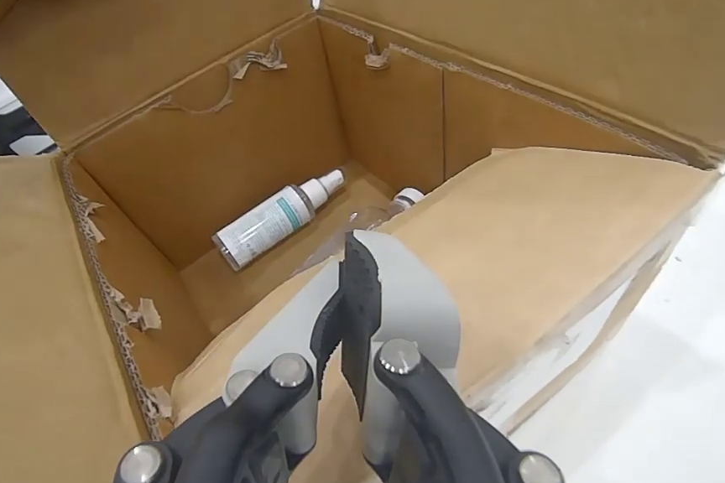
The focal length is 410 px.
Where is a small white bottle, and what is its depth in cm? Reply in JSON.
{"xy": [284, 213], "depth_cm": 37.4}
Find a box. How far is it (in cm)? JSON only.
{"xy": [545, 34], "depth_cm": 20.5}
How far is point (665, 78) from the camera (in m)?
0.17
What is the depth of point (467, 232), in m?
0.19
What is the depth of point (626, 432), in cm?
24.6
